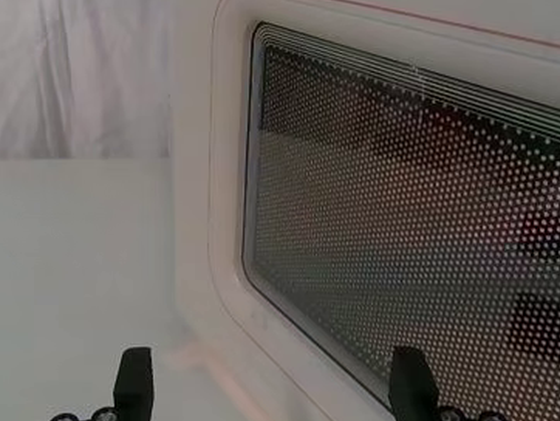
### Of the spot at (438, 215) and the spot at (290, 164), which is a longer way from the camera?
the spot at (290, 164)

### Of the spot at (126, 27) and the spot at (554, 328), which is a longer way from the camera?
the spot at (126, 27)

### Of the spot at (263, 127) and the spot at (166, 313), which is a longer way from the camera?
the spot at (166, 313)

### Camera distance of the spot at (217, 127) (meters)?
about 0.293 m

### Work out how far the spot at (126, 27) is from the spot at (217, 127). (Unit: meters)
about 0.385 m

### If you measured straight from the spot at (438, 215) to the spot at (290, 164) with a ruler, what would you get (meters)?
about 0.078 m

